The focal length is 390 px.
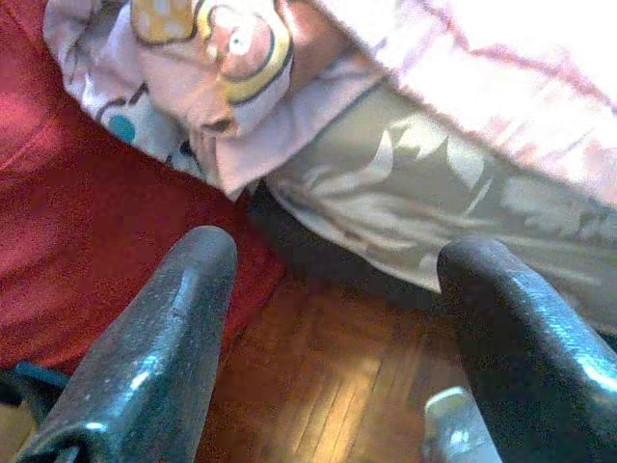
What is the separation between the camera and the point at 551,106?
0.231 metres

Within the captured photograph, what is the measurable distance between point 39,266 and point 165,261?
40.1cm

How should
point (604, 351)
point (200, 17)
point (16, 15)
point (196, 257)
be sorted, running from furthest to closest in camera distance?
point (16, 15), point (200, 17), point (196, 257), point (604, 351)

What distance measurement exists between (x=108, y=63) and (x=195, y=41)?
0.362ft

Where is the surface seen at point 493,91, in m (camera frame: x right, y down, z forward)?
(0.120, -0.090, 0.245)

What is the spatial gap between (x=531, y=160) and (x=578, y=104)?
0.129 feet

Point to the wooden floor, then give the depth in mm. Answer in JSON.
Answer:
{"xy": [328, 385], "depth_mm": 601}

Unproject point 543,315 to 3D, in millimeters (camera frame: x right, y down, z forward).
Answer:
(40, 14, 65)

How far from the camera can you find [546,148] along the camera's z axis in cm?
23.3

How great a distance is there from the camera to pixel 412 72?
26.1 cm

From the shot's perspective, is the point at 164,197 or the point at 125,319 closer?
the point at 125,319

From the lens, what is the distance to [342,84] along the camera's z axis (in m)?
0.285

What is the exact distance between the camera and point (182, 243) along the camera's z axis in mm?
93

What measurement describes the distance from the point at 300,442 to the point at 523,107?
1.763 feet

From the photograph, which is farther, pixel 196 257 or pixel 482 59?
pixel 482 59

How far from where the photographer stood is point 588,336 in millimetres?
60

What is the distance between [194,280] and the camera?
0.074 m

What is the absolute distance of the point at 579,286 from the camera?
31.3cm
